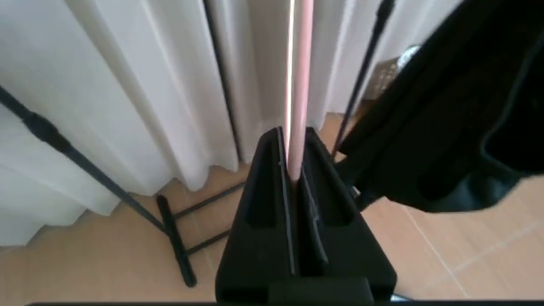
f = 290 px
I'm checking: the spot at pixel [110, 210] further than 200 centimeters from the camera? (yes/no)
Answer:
No
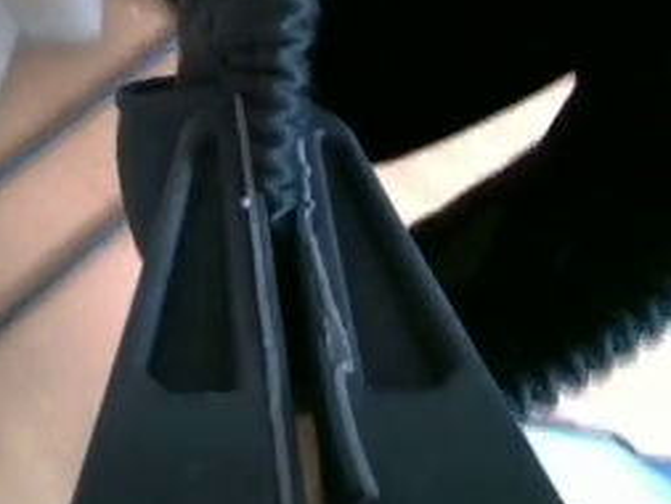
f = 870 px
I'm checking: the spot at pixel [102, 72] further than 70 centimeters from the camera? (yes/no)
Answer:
Yes
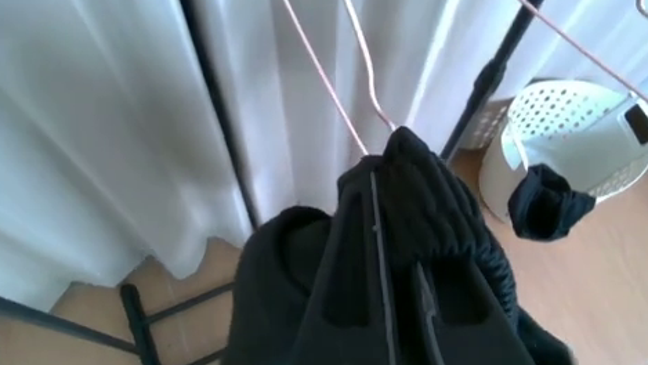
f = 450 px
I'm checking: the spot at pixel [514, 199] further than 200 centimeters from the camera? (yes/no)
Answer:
No
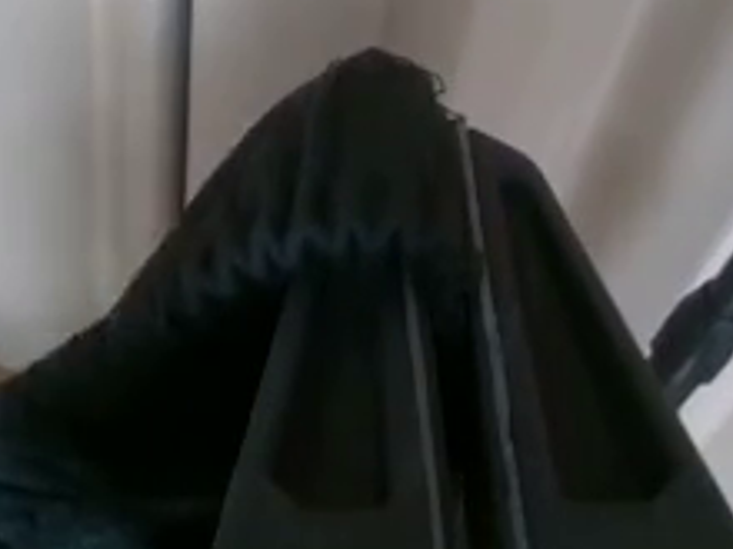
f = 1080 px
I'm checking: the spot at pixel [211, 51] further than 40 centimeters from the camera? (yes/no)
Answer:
Yes
